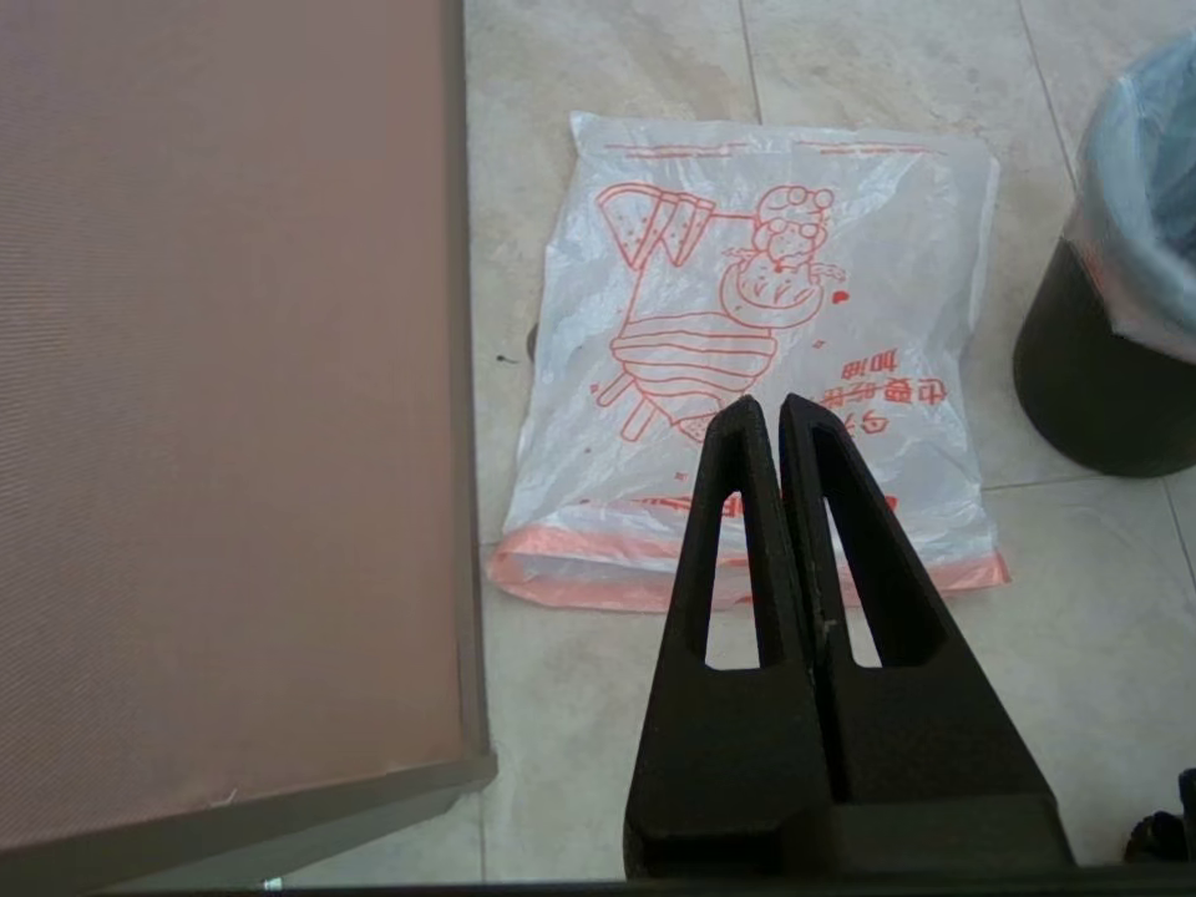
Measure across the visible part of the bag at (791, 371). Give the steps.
Physical size ≈ 35.5 cm
Edges: (535, 357), (957, 381)
Apparent size = √((957 − 535)² + (381 − 357)²) = 423 px
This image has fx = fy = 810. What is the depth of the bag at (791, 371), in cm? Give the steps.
Distance = focal length × physical size / apparent size = 810 × 35.5 / 423 = 68.0 cm
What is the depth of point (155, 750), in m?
0.29
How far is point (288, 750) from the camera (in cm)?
36.3
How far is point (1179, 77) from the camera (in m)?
0.52
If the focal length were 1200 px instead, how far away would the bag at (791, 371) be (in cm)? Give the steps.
Distance = focal length × physical size / apparent size = 1200 × 35.5 / 423 = 100.7 cm
